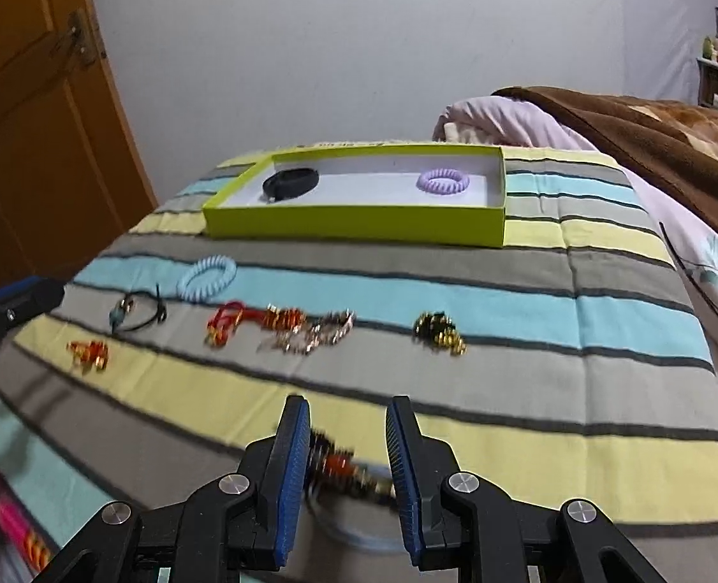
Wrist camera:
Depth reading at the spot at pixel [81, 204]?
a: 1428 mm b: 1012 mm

b

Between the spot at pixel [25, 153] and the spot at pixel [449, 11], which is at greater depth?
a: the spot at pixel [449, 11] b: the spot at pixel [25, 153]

a

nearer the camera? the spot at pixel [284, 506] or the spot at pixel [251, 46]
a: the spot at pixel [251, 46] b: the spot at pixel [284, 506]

b

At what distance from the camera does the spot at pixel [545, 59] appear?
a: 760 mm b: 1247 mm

b

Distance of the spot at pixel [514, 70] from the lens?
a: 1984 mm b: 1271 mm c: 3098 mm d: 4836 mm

b

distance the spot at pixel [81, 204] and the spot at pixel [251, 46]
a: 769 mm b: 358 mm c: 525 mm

a

